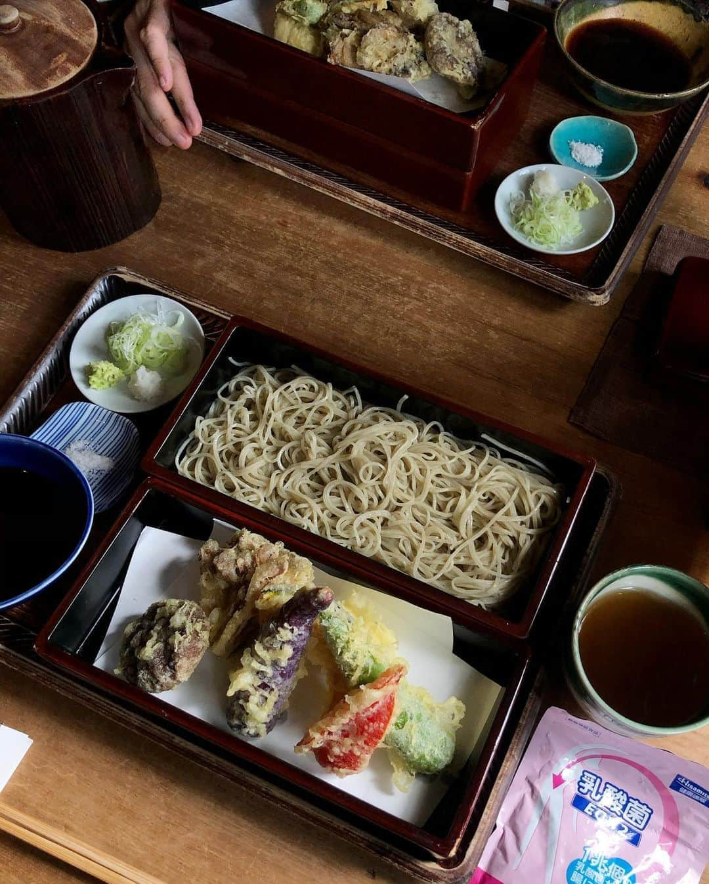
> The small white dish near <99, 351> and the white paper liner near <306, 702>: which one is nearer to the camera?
Going with the white paper liner.
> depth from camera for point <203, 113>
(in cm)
It's about 71.9 centimeters away.
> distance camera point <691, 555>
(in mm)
Somewhere near 591 millimeters.
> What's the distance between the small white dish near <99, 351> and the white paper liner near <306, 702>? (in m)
roughly 0.218 meters
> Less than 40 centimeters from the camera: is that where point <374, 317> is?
No
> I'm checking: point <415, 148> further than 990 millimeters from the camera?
No
